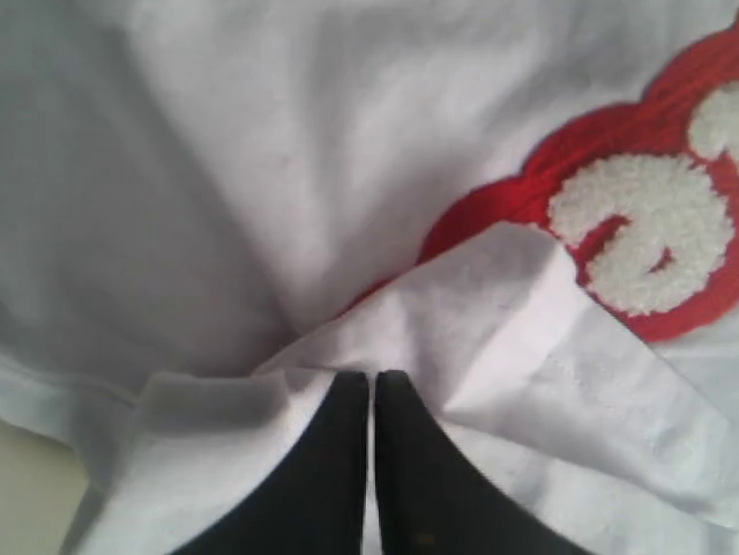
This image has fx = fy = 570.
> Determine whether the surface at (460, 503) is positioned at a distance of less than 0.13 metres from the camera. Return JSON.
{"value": true}
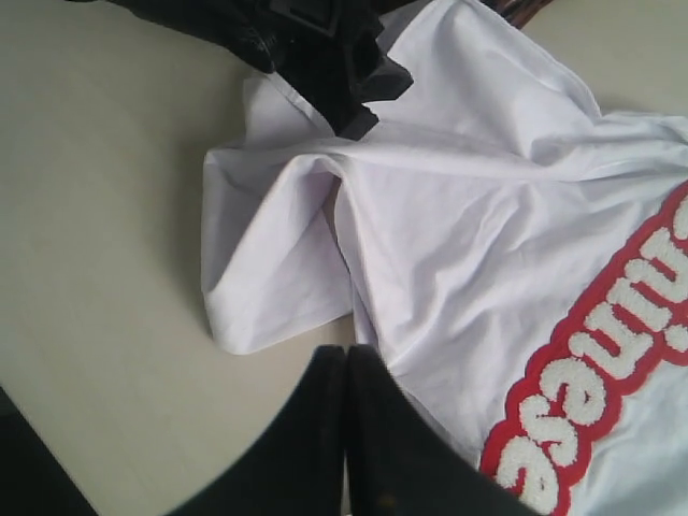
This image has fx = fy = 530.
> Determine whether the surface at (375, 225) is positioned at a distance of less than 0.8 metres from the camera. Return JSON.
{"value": true}
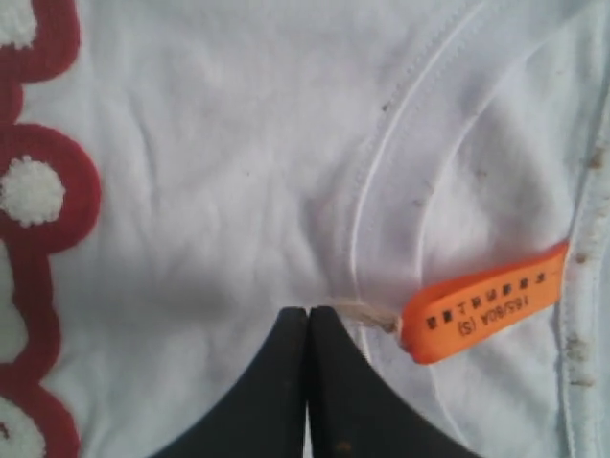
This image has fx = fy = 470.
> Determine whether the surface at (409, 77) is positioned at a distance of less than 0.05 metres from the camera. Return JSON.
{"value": false}
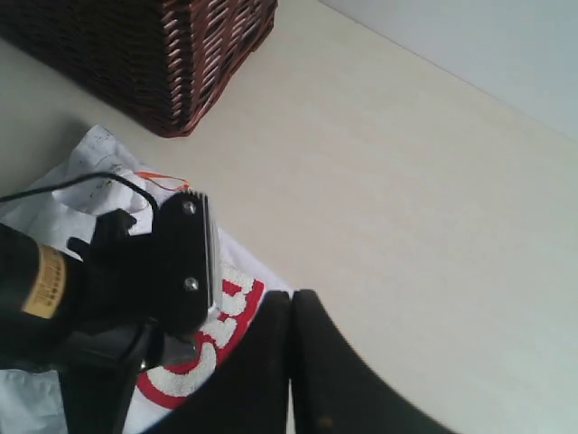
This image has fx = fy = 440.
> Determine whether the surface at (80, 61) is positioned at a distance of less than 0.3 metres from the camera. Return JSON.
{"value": false}
